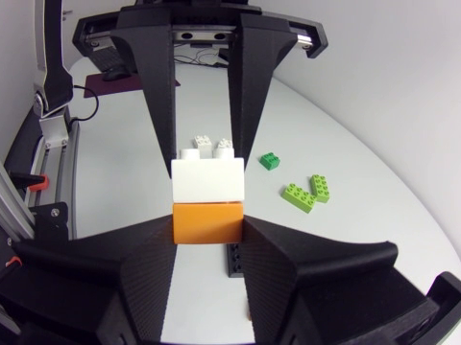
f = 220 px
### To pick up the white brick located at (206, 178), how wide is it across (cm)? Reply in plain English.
1.8cm

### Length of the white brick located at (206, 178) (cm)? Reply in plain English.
Around 3.1cm long.

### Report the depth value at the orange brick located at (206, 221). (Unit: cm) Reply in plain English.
I'd say 9.3cm.

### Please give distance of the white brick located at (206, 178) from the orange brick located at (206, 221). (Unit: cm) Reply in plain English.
That's roughly 1.9cm.

